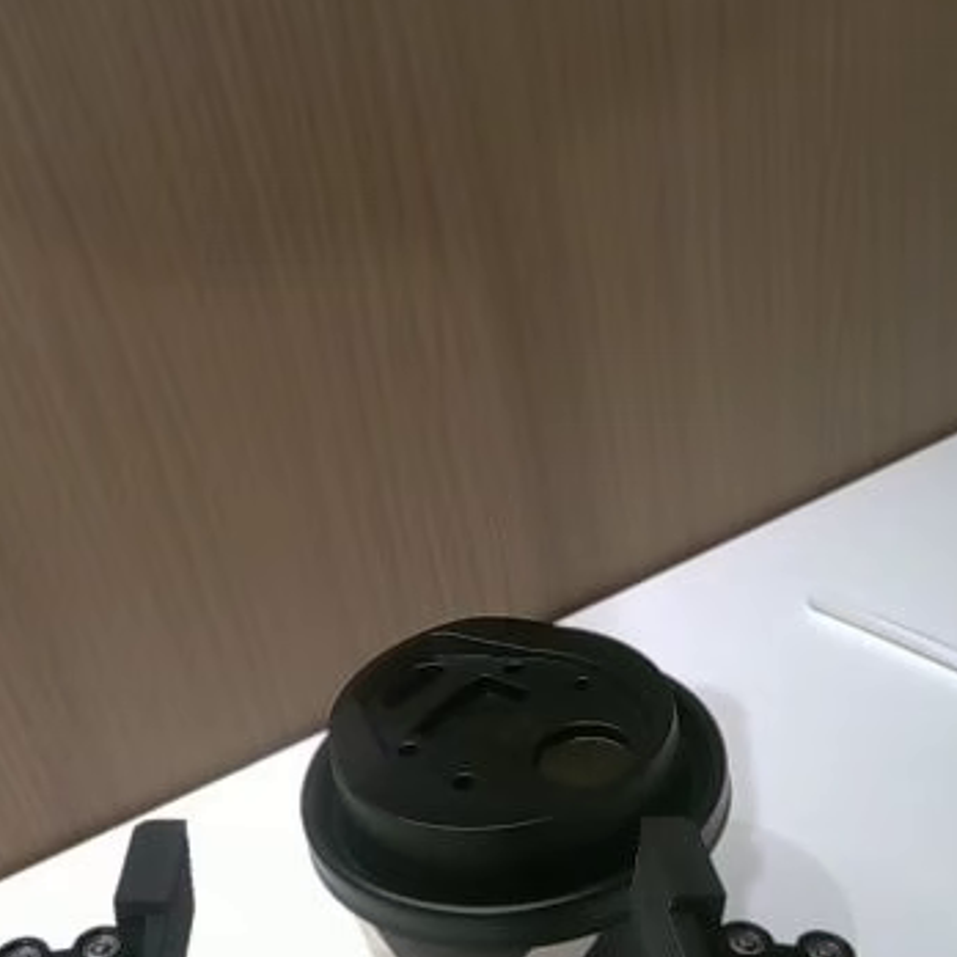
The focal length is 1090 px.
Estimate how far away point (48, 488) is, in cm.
34.5
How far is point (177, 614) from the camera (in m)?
0.382
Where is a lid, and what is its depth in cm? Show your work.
Position in the image: (490, 771)
Edge pixels: (306, 781), (727, 781)
Size in the image = 727 − 306 = 421 px
Actual size ≈ 8.5 cm
Distance from the camera = focal length × actual size / size in the image = 1090 × 8.5 / 421 = 22.0 cm
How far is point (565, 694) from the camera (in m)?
0.217
